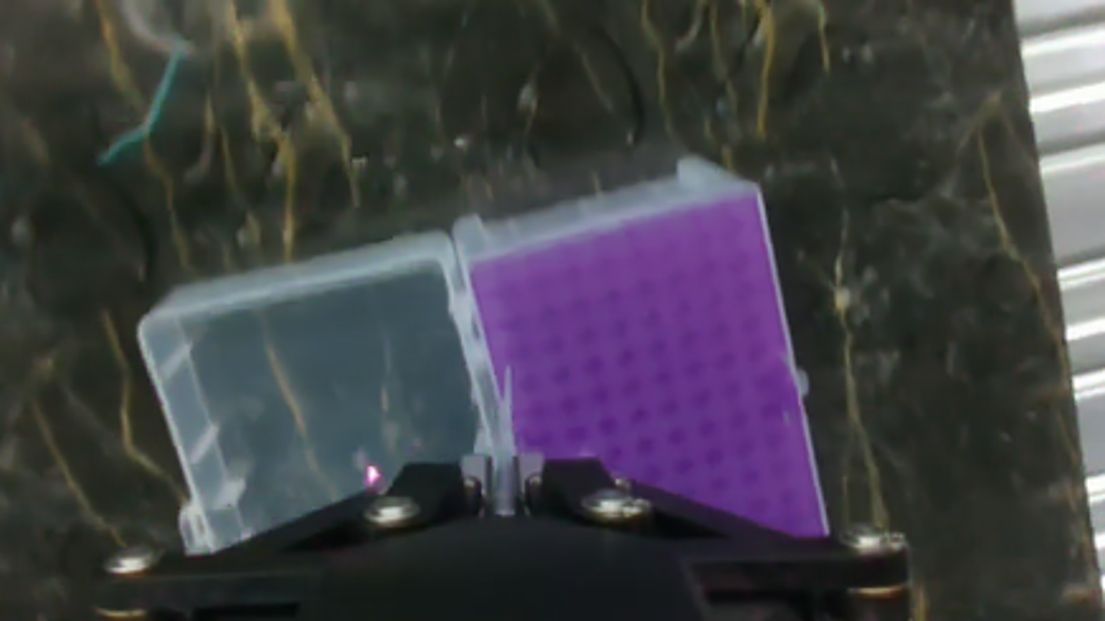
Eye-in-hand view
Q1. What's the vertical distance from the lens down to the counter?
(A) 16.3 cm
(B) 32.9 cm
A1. B

